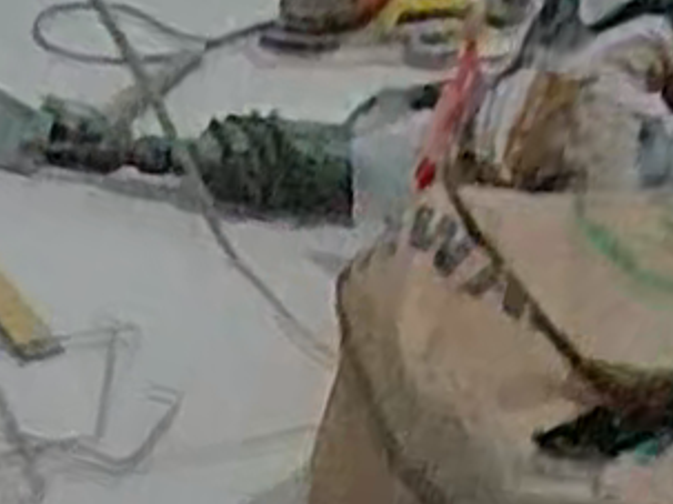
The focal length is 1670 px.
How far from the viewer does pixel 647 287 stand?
3.694 ft

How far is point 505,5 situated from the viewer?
5.891ft

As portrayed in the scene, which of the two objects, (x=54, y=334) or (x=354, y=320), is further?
(x=54, y=334)

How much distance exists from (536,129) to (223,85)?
2.041 feet

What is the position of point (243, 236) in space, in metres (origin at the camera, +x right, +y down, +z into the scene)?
(-0.081, -0.014, 1.453)

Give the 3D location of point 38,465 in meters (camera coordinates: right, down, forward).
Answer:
(-0.222, 0.160, 1.234)

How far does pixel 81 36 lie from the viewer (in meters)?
1.620

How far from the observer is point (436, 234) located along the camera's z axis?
1.096 meters

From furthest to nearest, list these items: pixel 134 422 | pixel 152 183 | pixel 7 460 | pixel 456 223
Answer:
pixel 152 183
pixel 134 422
pixel 7 460
pixel 456 223

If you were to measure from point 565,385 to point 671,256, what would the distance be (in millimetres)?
119

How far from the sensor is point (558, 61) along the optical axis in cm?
131.9

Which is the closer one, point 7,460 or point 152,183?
point 7,460

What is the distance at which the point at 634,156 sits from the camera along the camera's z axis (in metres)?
1.199

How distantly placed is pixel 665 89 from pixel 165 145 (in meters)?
0.452

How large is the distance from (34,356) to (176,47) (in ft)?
1.693

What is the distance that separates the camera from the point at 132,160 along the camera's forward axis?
1.548 m

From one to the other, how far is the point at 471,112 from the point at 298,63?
1.737ft

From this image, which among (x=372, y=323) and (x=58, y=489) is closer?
(x=372, y=323)

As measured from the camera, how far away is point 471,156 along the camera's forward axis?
1264 mm

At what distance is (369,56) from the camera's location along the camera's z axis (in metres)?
1.830

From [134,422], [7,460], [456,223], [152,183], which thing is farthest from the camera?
[152,183]

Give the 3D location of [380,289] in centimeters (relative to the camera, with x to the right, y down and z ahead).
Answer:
(2.9, 2.5, 110.8)

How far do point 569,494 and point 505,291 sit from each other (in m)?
0.152
